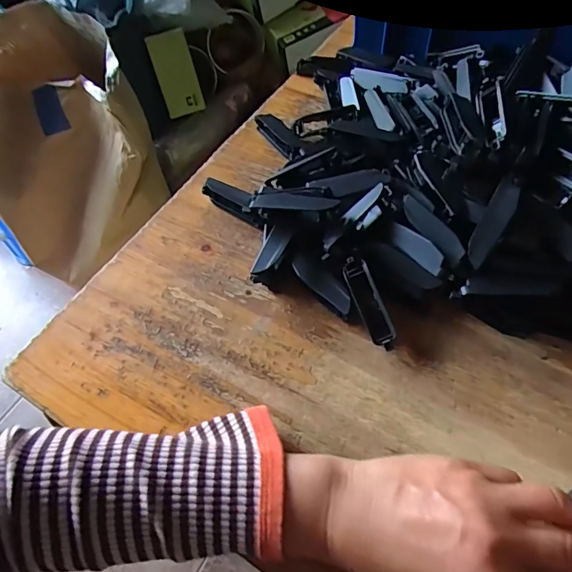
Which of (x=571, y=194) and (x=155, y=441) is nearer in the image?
(x=155, y=441)

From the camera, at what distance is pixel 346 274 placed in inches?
13.08

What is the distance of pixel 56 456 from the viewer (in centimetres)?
22.8

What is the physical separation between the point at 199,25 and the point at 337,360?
1228mm

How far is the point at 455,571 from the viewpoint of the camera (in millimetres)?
193

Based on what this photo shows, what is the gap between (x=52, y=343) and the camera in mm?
339

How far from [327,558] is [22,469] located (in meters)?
0.158

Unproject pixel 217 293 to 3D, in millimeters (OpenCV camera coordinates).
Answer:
(-56, 6, 359)

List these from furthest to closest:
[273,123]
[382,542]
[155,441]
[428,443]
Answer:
[273,123] > [428,443] > [155,441] > [382,542]

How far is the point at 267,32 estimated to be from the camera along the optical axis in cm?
125.2

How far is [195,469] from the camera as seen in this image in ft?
0.757

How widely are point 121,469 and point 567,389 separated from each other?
0.289 m

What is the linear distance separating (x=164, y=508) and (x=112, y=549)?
0.115 feet

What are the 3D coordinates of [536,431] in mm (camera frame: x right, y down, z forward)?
(164, 95, 288)

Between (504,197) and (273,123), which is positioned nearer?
(504,197)

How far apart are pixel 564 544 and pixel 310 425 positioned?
0.486 ft

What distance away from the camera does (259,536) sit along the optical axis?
0.219 m

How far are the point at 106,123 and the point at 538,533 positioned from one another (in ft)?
3.027

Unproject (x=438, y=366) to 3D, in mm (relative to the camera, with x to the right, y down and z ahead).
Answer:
(109, 58, 315)

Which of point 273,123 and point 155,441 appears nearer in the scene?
point 155,441

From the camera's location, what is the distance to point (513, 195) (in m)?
0.308

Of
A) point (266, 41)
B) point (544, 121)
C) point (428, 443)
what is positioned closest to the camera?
point (428, 443)

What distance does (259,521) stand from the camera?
219mm
